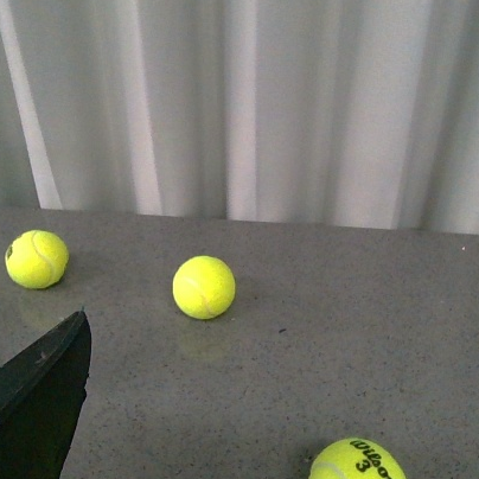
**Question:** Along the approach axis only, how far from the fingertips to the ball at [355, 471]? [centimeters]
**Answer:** 10.7 cm.

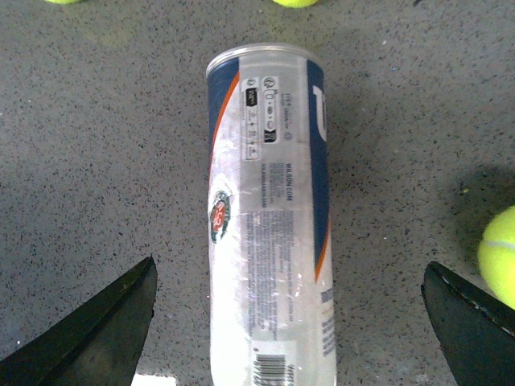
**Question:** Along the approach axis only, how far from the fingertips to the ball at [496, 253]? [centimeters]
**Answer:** 5.9 cm.

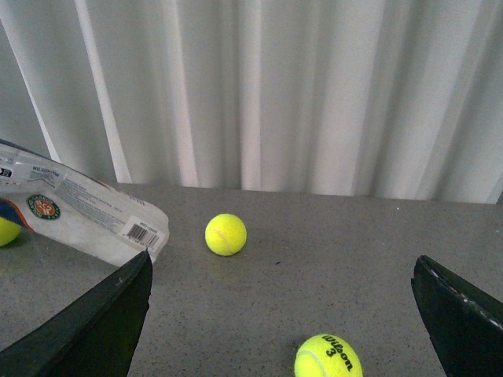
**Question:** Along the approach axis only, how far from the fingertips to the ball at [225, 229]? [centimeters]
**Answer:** 32.4 cm.

